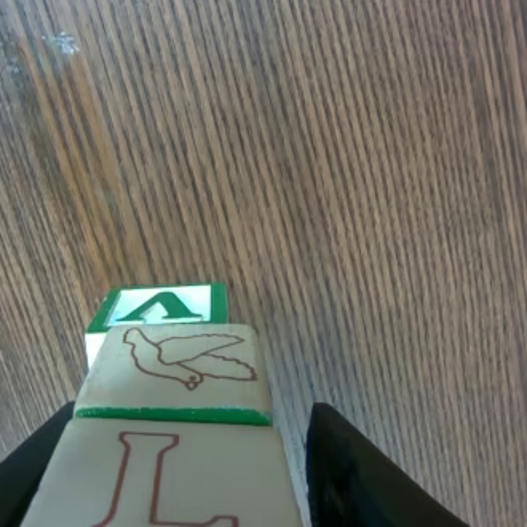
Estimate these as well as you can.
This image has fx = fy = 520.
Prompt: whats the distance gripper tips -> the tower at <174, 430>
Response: 20 mm.

